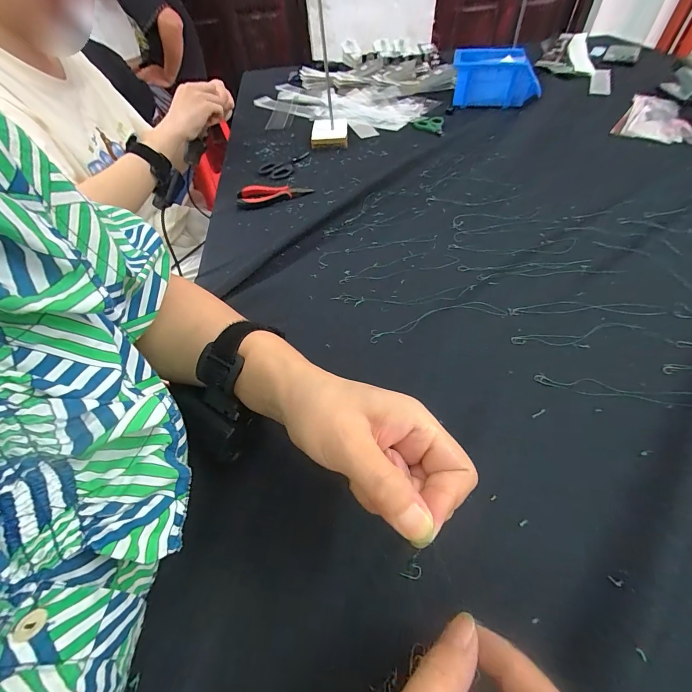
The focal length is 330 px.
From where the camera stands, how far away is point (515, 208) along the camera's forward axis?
0.475m

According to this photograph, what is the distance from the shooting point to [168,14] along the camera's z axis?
52.63 inches

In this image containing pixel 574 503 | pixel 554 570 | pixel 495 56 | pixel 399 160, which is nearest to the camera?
pixel 554 570

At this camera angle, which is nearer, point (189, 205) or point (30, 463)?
point (30, 463)

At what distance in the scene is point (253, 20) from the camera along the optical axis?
150.4 cm

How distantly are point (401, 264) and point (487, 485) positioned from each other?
26.8cm

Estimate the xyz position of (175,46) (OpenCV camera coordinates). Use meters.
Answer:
(-0.725, -1.269, 1.394)

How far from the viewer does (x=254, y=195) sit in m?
0.519

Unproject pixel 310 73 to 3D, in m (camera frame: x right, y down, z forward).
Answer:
(-0.089, -0.688, 0.830)

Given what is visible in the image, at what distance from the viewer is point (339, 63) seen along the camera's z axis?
1.041 meters

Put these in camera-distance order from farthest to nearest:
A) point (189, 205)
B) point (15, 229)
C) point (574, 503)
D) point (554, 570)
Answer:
point (189, 205) > point (574, 503) > point (554, 570) > point (15, 229)

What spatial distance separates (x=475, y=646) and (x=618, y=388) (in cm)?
25.2

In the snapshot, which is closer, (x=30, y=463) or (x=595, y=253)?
(x=30, y=463)

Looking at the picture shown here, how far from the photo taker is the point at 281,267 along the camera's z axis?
42.4 centimetres

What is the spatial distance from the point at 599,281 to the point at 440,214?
0.709 ft

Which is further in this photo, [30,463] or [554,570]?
[554,570]

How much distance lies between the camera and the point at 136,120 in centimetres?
74.5

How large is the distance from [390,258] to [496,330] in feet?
0.521

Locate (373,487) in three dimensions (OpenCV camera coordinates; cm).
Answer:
(1.3, 6.5, 15.0)

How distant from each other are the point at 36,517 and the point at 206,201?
2.752 ft

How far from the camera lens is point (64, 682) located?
134mm

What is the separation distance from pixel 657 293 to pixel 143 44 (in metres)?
2.170

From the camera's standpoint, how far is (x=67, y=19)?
1.668 feet
